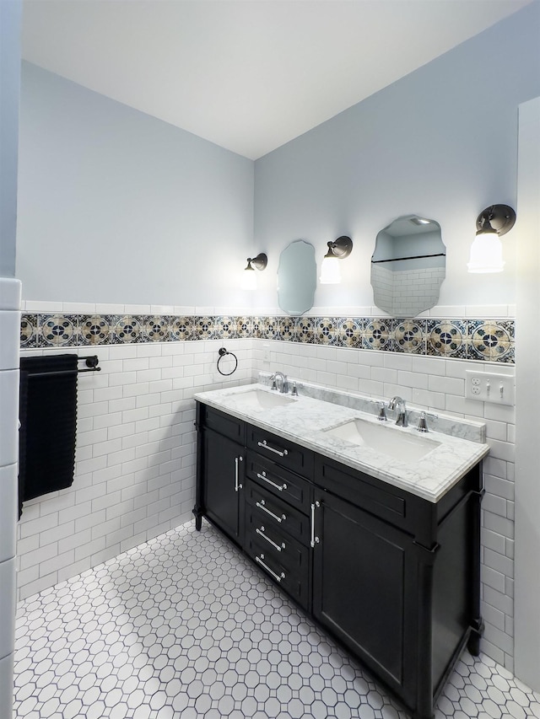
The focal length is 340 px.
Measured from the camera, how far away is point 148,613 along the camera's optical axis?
5.41 ft

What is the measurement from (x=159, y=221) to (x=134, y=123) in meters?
0.54

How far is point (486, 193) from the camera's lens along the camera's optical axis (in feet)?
4.69

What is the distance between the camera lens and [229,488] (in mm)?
1959

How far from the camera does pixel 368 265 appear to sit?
1.88 meters

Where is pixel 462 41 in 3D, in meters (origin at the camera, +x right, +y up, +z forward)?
(0.83, 1.36, 1.47)

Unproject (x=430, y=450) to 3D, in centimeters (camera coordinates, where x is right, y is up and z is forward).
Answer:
(69, -39, 147)

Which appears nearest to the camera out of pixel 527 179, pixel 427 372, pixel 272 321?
pixel 527 179

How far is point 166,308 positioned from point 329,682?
1994mm

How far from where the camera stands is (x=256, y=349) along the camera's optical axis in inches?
103

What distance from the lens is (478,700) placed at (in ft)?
4.21

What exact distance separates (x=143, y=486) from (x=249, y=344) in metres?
1.21

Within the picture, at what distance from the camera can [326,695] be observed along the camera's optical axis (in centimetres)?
129

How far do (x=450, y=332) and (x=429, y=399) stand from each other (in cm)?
32

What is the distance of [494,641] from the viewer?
1428 mm

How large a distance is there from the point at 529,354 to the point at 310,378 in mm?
1150

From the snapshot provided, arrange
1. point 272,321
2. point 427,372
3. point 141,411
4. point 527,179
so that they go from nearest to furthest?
point 527,179
point 427,372
point 141,411
point 272,321

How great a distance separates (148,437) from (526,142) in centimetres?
232

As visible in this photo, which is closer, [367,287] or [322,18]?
[322,18]

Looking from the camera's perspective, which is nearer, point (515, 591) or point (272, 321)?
point (515, 591)

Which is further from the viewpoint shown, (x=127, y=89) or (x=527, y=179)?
(x=127, y=89)

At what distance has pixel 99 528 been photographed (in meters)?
1.95

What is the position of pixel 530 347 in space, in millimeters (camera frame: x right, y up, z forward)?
(996, 45, 1312)
